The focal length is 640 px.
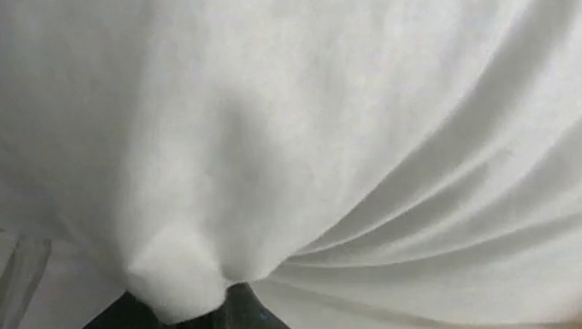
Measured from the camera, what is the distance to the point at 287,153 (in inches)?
4.59

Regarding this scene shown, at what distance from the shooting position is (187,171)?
0.354ft

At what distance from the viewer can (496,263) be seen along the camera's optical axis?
0.165 metres

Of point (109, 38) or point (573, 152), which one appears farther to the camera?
point (573, 152)

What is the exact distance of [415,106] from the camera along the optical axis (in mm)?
132

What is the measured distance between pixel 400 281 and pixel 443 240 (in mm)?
14

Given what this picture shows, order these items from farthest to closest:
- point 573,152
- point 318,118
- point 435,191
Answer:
point 573,152
point 435,191
point 318,118

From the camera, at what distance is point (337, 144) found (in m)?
0.124

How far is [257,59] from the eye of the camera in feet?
0.357

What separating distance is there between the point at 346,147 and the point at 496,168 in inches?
1.60

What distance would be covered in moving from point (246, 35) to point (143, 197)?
32 millimetres

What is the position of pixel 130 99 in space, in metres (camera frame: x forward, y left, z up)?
(0.102, 0.026, 0.011)

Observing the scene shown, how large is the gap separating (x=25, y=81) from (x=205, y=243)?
4.1 cm

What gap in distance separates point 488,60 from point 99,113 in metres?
0.081

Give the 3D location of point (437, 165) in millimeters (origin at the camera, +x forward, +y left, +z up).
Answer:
(138, -30, 0)

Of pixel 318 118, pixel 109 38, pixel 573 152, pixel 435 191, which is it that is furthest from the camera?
pixel 573 152

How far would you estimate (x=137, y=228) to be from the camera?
0.104 metres

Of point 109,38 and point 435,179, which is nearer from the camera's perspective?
point 109,38

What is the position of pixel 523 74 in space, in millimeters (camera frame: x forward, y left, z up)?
(142, -48, 19)

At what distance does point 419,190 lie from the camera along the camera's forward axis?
0.453ft

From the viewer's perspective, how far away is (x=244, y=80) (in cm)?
10.8

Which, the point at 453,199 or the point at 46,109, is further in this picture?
the point at 453,199

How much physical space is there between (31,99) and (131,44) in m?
0.019
